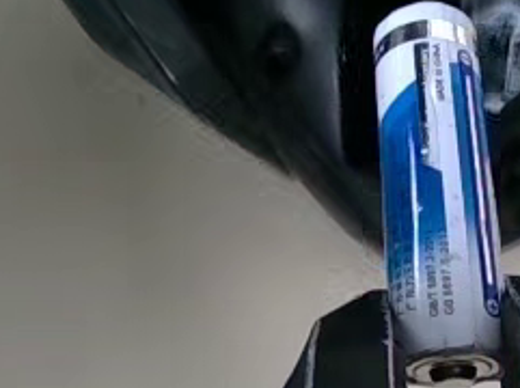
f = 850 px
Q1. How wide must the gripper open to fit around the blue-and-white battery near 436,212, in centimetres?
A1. 1.3 centimetres wide.

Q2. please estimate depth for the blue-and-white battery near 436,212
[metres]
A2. Somewhere near 0.097 metres.

